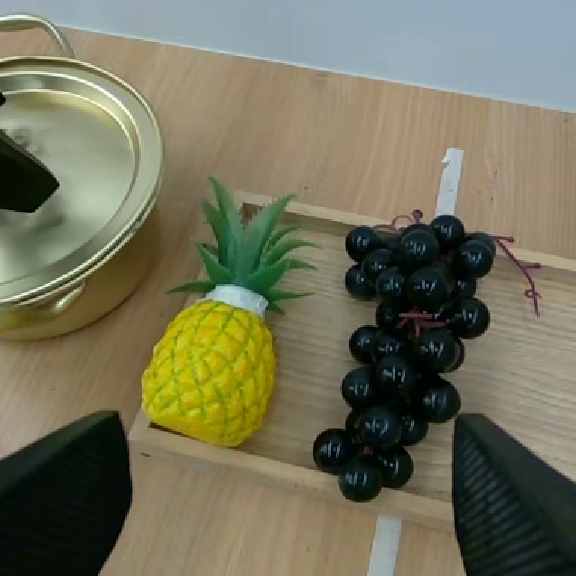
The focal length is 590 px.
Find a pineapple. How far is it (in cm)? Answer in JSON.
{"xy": [209, 378], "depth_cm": 25.7}
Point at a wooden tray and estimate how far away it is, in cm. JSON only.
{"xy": [572, 380], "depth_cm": 32.1}
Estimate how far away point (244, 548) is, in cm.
28.2
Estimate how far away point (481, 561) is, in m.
0.094
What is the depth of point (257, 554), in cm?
28.0
